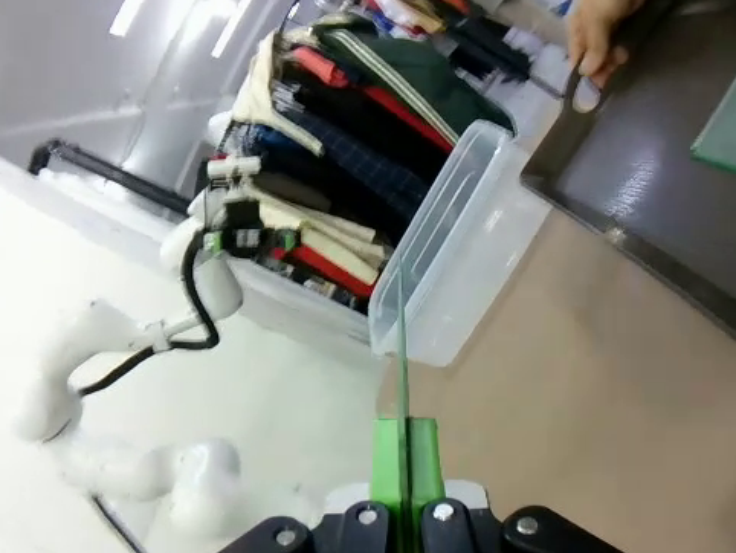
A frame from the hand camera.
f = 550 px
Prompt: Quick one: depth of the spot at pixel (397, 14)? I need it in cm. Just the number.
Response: 372

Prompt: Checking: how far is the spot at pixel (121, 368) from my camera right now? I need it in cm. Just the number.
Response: 93

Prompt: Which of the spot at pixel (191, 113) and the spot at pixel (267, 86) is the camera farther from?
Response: spot at pixel (191, 113)

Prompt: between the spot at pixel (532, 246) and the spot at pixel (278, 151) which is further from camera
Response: spot at pixel (278, 151)

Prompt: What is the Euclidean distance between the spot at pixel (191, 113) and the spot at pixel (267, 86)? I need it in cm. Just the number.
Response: 395

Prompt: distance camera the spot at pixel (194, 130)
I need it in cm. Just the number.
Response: 568

